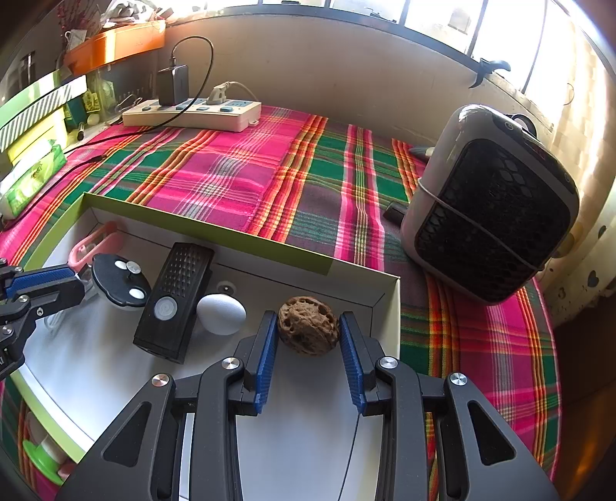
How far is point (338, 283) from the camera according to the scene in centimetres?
13.2

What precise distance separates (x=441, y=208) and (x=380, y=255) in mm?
61

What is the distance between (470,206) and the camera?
0.117m

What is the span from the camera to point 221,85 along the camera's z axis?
10.70 inches

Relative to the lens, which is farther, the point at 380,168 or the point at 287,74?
the point at 287,74

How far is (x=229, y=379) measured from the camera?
0.231ft

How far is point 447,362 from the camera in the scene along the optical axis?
0.415 feet

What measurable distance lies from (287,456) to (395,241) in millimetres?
169

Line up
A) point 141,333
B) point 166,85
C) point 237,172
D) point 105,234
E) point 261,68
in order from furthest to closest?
point 261,68 → point 166,85 → point 237,172 → point 105,234 → point 141,333

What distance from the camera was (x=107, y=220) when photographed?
5.19 inches

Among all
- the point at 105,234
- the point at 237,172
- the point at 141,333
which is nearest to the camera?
the point at 141,333

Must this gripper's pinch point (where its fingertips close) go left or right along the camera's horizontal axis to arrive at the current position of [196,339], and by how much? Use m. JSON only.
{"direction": "left", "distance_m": 0.061}

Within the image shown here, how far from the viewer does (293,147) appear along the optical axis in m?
0.263

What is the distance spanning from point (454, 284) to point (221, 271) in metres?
0.166

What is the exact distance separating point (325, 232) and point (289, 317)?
9.0 cm

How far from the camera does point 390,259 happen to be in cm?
17.4

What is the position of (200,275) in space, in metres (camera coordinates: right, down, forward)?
(-0.055, 0.009, 0.114)

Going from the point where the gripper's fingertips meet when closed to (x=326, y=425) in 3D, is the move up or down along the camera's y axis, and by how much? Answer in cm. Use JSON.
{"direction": "down", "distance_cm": 4.7}

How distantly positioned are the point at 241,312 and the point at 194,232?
2.16 inches

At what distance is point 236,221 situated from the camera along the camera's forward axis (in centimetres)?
17.2

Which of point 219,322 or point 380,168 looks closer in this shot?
point 219,322

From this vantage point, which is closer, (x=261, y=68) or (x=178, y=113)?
(x=178, y=113)

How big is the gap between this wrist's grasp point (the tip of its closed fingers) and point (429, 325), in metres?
0.085

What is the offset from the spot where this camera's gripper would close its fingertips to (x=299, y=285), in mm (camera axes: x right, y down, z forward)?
(-5, -21, 11)

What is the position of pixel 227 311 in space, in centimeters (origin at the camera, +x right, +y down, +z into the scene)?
(-3.7, 2.5, 10.6)

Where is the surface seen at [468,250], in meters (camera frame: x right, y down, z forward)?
(0.109, -0.005, 0.132)

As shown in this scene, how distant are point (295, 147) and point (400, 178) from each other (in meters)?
0.133
